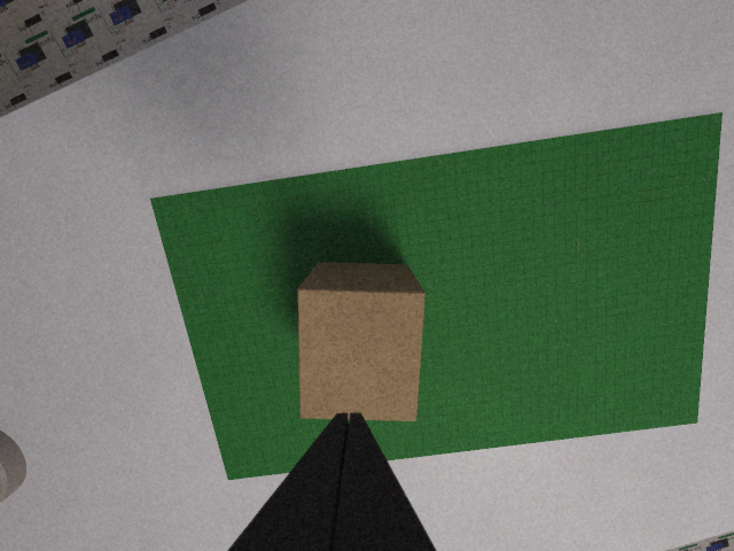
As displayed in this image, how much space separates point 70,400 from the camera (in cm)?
32.7

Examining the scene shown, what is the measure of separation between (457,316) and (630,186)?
17.9 centimetres

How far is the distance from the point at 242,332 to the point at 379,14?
0.284 m

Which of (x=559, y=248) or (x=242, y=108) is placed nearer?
(x=242, y=108)

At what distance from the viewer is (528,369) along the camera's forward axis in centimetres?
31.8

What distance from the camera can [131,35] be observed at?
0.939m

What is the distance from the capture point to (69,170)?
281 mm

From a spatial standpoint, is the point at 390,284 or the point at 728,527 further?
the point at 728,527

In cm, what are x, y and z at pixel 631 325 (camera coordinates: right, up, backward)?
(24.2, -4.6, -30.8)

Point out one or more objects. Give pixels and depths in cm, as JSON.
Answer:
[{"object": "box", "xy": [360, 341], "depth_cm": 21.3}]

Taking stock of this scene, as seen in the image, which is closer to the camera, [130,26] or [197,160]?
[197,160]

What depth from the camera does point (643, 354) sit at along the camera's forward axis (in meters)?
0.314

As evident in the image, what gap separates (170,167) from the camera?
0.280m

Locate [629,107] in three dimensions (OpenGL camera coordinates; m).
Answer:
(0.210, 0.134, -0.270)

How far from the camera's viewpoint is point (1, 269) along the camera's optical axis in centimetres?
29.9

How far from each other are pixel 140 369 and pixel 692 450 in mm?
550

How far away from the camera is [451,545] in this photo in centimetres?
36.6

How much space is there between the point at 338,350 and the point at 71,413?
30.9 cm
